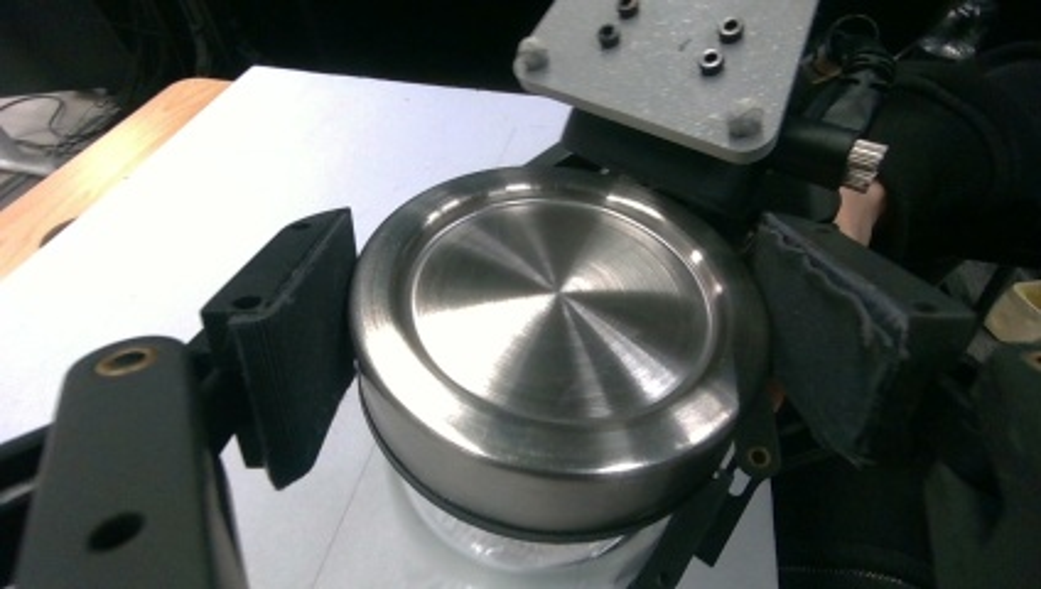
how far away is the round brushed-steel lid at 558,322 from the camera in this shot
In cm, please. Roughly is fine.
9
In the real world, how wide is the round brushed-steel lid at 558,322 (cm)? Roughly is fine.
7
